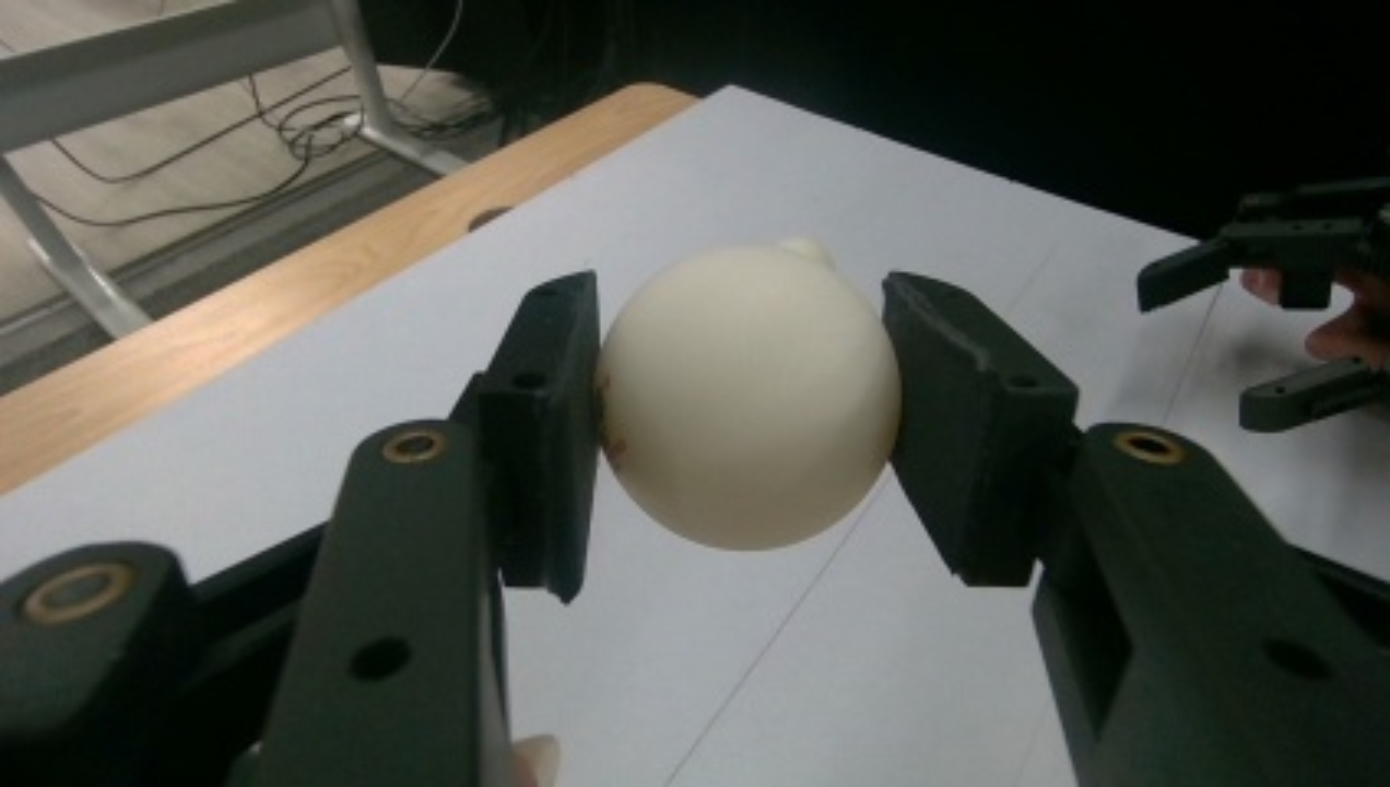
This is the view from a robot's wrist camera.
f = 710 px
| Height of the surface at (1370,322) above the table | 5.0 centimetres |
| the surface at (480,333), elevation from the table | 0.0 centimetres |
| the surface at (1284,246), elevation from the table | 8.0 centimetres |
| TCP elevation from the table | 18.1 centimetres |
